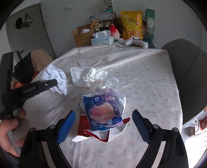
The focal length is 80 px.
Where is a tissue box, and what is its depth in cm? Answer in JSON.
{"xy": [102, 40], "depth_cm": 44.9}
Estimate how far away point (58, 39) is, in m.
1.143
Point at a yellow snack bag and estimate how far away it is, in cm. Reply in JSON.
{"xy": [131, 24], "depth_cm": 48.1}
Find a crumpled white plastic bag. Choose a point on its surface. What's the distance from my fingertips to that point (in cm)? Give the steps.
Where the fingertips would meet: pixel (104, 110), depth ≈ 12.9 cm
Crumpled white plastic bag: pixel (88, 75), depth ≈ 21.0 cm
Ahead = object depth - fingertip depth = 21.0 - 12.9 = 8.1 cm
Right of the fingertips ≈ -4.3 cm
Down from the fingertips ≈ -7.3 cm
Distance = √(ahead² + right² + down²) = √(8.1² + (-4.3)² + (-7.3)²) = 11.7 cm
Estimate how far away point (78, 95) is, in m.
0.217
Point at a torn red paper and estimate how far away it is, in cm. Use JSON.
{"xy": [84, 124], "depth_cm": 15.5}
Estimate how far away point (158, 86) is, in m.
0.195
